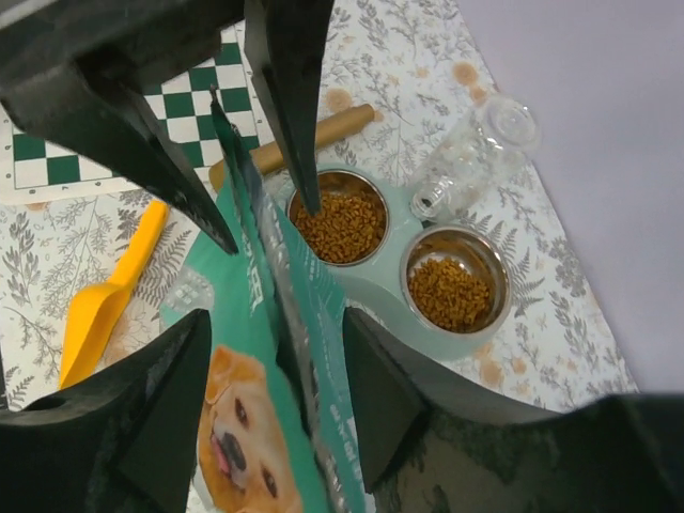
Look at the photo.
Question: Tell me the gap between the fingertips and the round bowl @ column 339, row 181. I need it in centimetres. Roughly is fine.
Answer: 42 centimetres

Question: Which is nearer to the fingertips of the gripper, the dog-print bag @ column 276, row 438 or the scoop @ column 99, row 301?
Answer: the dog-print bag

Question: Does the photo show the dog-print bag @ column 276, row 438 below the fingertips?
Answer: yes

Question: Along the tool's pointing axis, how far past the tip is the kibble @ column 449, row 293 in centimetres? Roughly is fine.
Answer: 24 centimetres

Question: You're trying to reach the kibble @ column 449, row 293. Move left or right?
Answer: right

